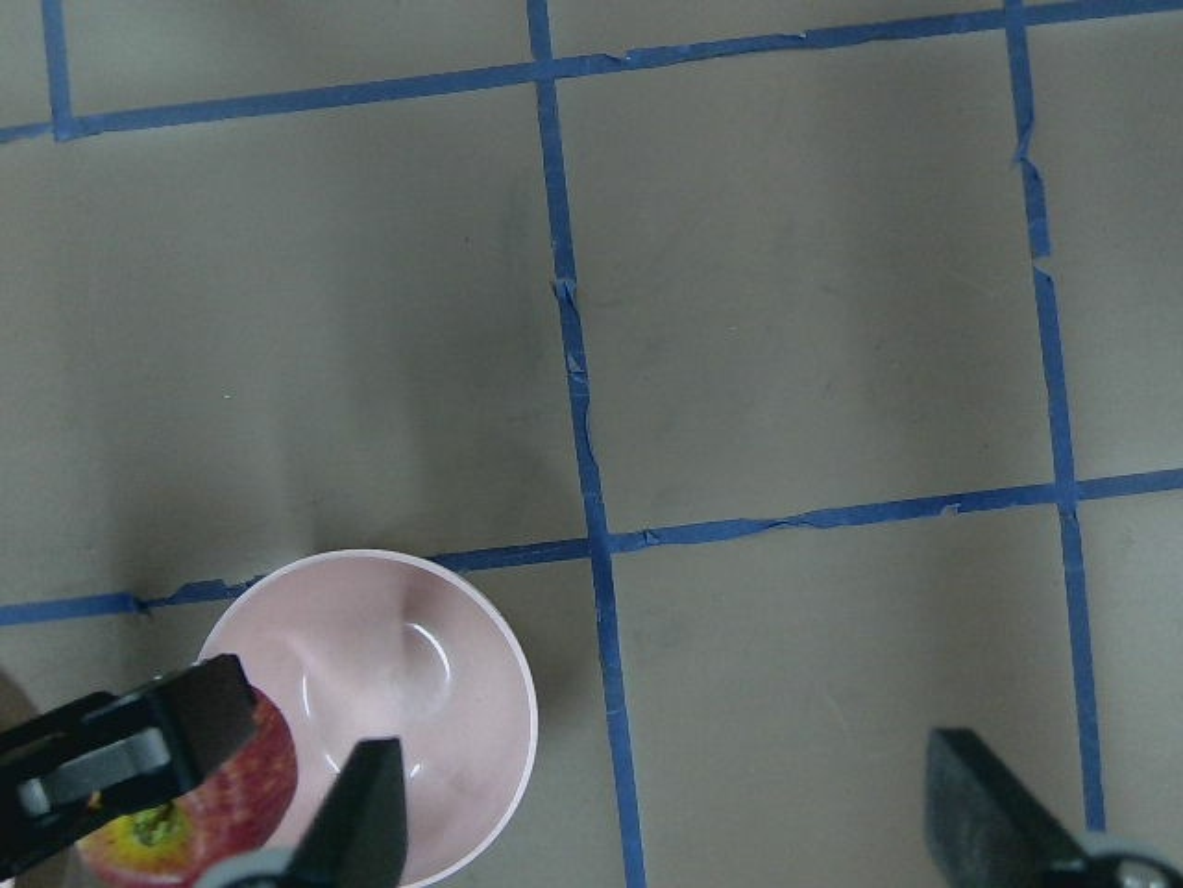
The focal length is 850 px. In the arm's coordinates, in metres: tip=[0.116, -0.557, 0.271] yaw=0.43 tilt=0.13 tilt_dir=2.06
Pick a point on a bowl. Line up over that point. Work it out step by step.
Bowl: at (366, 642)
Spot straight below the gripper: (626, 579)
Gap right in the picture ≈ -0.131 m
Gap up in the picture ≈ -0.030 m
Picture right, in the arm's axes = (cos(yaw), sin(yaw)) = (cos(0.43), sin(0.43)) = (0.909, 0.417)
Picture up, in the arm's axes = (-sin(yaw), cos(yaw)) = (-0.417, 0.909)
Move = gap right × picture right + gap up × picture up = -0.131 × (0.909, 0.417) + (-0.030) × (-0.417, 0.909) = (-0.107, -0.082) m
New position = tip + move = (0.116, -0.557) + (-0.107, -0.082) = (0.009, -0.639) m
Length of the move = √((-0.107)² + (-0.082)²) = 0.135 m
Lined up already (within 0.02 m)? 0.135 ≥ 0.02, so no
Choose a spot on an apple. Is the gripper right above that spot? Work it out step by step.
Apple: at (161, 846)
Spot straight below the gripper: (626, 579)
Gap right in the picture ≈ -0.156 m
Gap up in the picture ≈ -0.066 m
Picture right, in the arm's axes = (cos(yaw), sin(yaw)) = (cos(0.43), sin(0.43)) = (0.909, 0.417)
Picture up, in the arm's axes = (-sin(yaw), cos(yaw)) = (-0.417, 0.909)
Move = gap right × picture right + gap up × picture up = -0.156 × (0.909, 0.417) + (-0.066) × (-0.417, 0.909) = (-0.114, -0.125) m
New position = tip + move = (0.116, -0.557) + (-0.114, -0.125) = (0.002, -0.682) m
Length of the move = √((-0.114)² + (-0.125)²) = 0.169 m
Lined up (within 0.02 m)? 0.169 ≥ 0.02, so no
